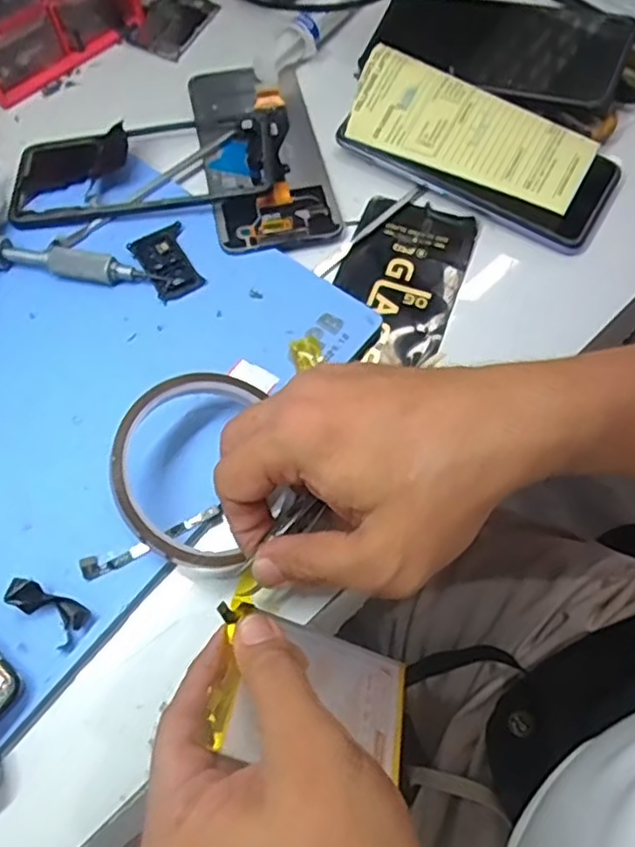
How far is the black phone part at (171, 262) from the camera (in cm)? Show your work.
Edge pixels: (152, 232), (181, 298)
Physical span: about 4.1 cm
Span in the image = sqrt((181 - 152)^2 + (298 - 232)^2) = 72 px
Focal length: about 650 px
Depth = focal length * physical span / span in the image = 650 * 4.1 / 72 = 37.0 cm
